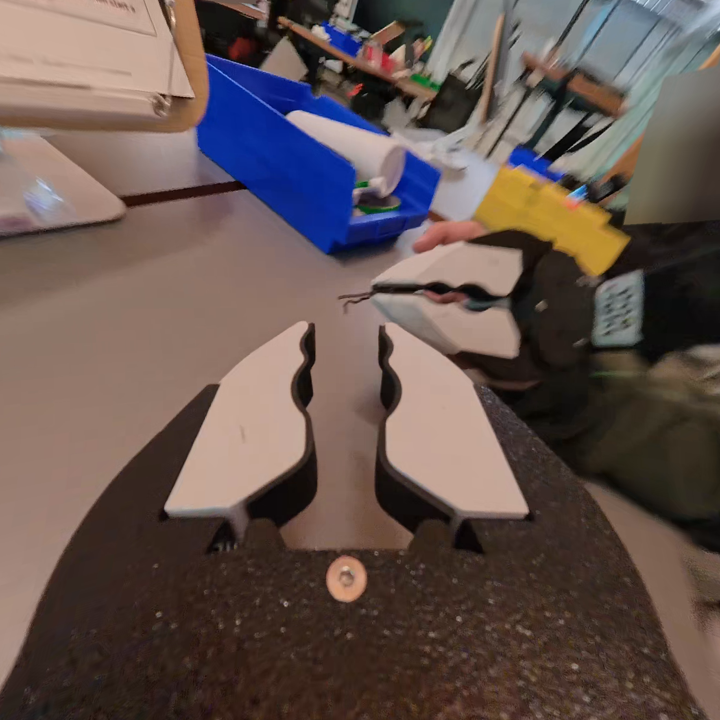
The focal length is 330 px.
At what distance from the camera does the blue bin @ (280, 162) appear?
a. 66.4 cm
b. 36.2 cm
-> b
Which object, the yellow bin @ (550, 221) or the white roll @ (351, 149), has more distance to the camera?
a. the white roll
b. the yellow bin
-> b
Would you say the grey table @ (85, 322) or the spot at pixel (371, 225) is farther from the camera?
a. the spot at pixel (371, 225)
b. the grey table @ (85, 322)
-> a
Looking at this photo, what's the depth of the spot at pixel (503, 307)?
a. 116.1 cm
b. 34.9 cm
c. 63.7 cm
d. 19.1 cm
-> d
